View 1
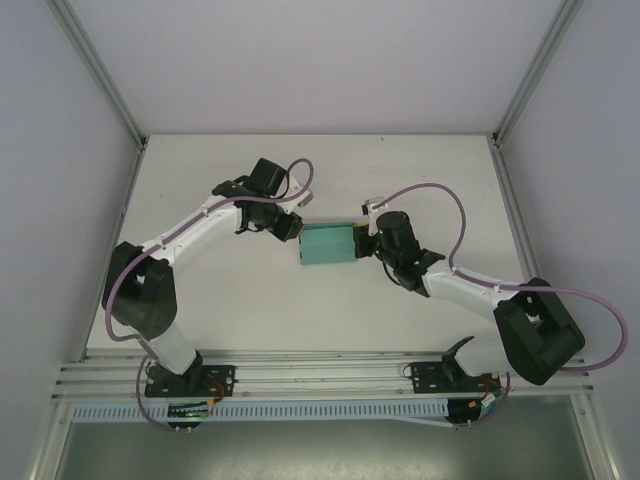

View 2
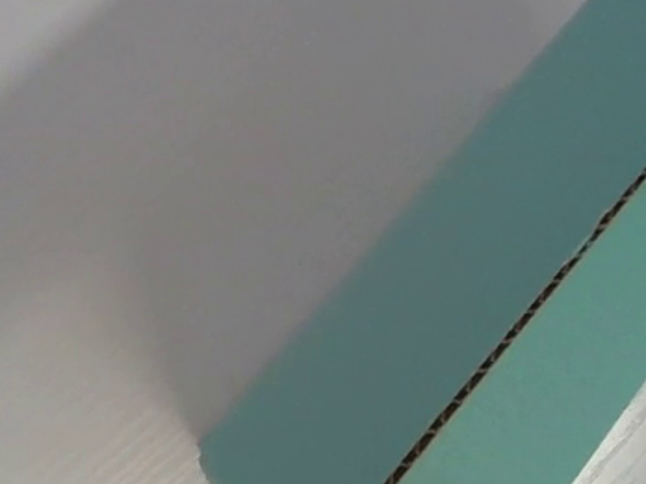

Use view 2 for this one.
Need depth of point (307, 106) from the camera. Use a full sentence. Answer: The depth of point (307, 106) is 9.0 inches.
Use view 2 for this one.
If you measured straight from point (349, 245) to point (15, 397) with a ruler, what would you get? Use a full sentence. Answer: The straight-line distance between point (349, 245) and point (15, 397) is 4.3 inches.
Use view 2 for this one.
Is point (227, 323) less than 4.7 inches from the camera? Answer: No
